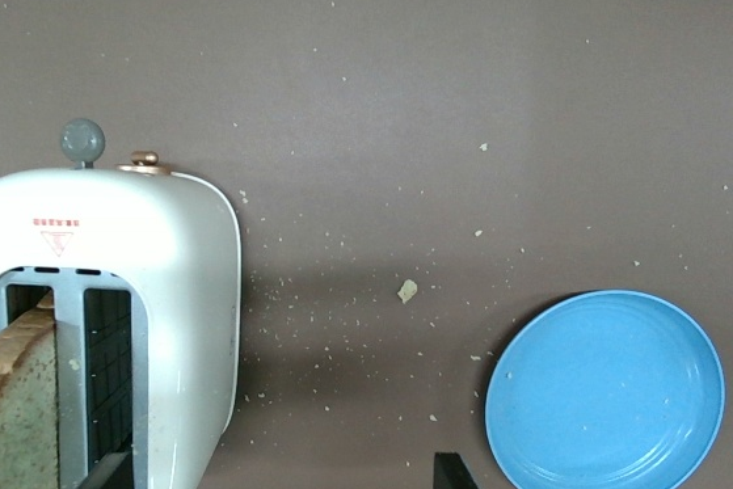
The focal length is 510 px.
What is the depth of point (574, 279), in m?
0.425
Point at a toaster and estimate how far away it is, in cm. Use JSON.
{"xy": [131, 243], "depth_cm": 25.8}
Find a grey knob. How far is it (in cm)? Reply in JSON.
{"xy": [81, 140], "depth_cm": 26.9}
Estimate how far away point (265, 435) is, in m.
0.447
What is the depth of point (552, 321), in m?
0.423
